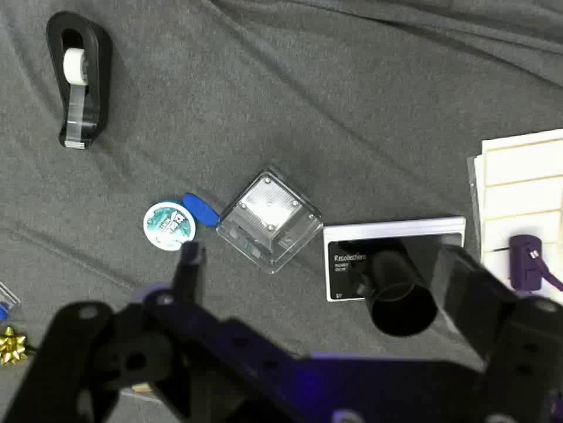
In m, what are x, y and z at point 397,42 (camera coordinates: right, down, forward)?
(0.144, -0.210, 0.552)

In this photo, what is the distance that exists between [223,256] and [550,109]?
1.597 ft

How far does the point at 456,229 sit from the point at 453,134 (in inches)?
5.48

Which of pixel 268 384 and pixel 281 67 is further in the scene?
pixel 281 67

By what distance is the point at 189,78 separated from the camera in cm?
56.6

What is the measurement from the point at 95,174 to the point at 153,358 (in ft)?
1.861

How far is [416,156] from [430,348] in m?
0.334

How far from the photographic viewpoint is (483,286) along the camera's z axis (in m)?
0.137

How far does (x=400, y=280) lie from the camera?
0.599 metres

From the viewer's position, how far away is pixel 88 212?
639 mm

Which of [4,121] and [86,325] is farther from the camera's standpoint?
[4,121]

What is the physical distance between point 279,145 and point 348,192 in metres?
0.121

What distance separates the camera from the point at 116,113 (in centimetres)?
58.3

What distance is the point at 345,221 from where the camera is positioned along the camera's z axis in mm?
648

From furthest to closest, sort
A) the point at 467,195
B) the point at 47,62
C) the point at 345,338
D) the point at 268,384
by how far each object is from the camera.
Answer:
the point at 345,338, the point at 467,195, the point at 47,62, the point at 268,384

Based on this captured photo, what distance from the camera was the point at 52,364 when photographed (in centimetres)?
8.5

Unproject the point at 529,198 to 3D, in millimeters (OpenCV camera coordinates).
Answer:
(345, -18, 637)

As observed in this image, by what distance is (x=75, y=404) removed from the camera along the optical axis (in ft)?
0.251

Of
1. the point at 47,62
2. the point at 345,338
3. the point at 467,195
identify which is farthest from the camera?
the point at 345,338

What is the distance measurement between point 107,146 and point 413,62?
428 millimetres

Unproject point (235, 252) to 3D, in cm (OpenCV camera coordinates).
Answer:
(-7.2, 6.4, 66.7)

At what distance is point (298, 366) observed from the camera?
0.086 metres
